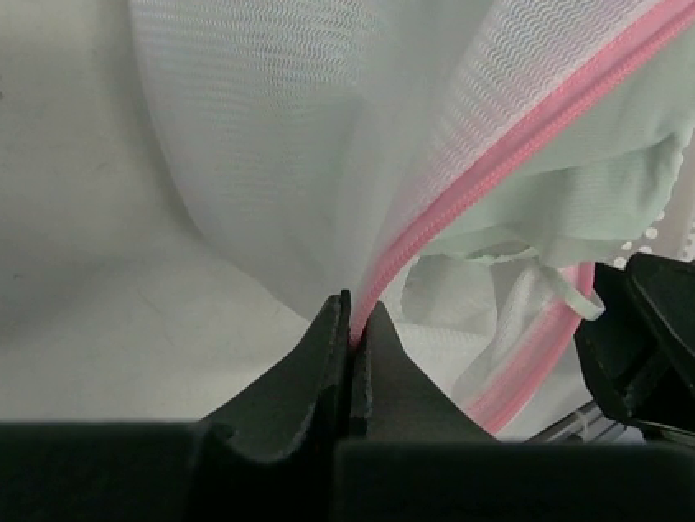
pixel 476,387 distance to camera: 19 cm
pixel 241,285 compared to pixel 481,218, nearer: pixel 481,218
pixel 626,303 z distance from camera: 27 cm
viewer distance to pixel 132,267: 20 cm
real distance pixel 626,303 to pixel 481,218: 14 cm
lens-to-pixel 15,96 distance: 16 cm
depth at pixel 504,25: 11 cm
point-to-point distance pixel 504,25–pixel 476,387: 11 cm
